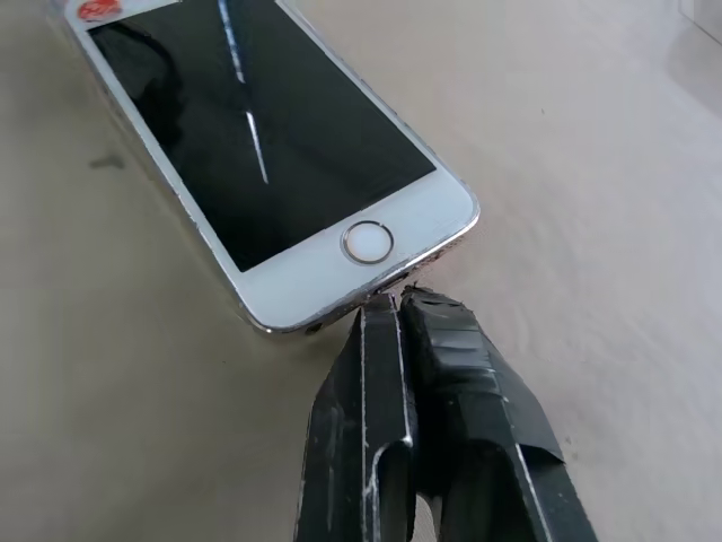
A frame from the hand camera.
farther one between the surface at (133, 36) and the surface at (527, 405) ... The surface at (133, 36)
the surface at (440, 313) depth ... 7.6 cm
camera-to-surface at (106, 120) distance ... 12.4 cm
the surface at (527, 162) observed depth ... 13.2 cm
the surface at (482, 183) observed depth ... 12.7 cm
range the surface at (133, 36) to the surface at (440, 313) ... 12.1 cm
